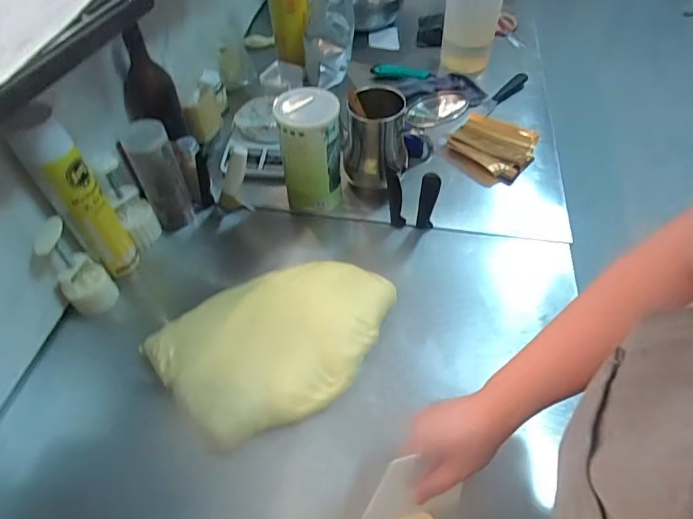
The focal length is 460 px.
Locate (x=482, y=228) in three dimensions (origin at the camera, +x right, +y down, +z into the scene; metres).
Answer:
(0.243, -0.056, 0.826)

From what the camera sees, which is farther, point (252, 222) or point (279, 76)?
point (279, 76)

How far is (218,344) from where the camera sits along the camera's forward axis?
628mm

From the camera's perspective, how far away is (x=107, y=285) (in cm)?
71.3

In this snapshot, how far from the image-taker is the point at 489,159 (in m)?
0.894

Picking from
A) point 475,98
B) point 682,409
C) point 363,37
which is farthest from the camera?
point 363,37

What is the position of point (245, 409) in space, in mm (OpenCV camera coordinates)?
(-130, 192, 591)

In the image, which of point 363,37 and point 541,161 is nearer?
point 541,161

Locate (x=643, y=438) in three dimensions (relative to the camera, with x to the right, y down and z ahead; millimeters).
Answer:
(145, 88, 225)

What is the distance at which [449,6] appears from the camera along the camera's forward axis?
91.2cm

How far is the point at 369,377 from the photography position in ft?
2.142

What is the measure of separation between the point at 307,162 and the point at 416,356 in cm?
35.6

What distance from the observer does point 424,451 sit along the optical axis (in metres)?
0.454

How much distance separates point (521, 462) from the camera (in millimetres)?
601

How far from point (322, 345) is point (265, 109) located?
0.523 m

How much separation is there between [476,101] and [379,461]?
0.766m

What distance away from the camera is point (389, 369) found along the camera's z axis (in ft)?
2.164

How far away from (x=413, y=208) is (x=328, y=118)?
231 millimetres

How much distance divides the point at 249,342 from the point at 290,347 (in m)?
0.056

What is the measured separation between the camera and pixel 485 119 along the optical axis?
0.955 m

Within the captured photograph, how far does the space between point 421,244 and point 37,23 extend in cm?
60.1

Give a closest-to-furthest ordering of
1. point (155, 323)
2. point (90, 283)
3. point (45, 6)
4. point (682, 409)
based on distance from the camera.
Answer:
point (682, 409) < point (45, 6) < point (90, 283) < point (155, 323)

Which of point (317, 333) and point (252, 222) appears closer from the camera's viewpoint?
point (317, 333)
